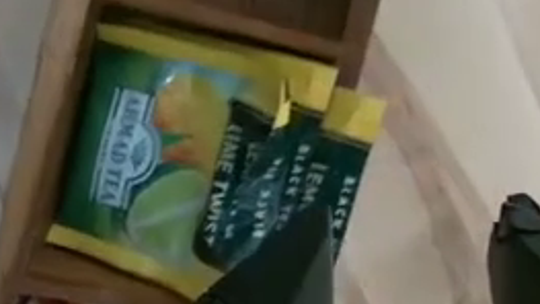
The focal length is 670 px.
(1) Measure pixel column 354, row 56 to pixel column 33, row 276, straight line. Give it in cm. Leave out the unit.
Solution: 9.9
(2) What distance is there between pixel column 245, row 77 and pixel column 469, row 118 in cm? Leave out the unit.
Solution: 9.5
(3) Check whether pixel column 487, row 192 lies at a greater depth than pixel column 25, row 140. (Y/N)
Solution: Y
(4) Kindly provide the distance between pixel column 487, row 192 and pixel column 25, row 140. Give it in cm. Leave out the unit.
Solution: 15.4
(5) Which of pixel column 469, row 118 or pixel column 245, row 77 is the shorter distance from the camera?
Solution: pixel column 245, row 77
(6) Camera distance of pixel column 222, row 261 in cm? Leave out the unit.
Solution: 17.4
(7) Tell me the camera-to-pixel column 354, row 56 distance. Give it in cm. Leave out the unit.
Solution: 17.7
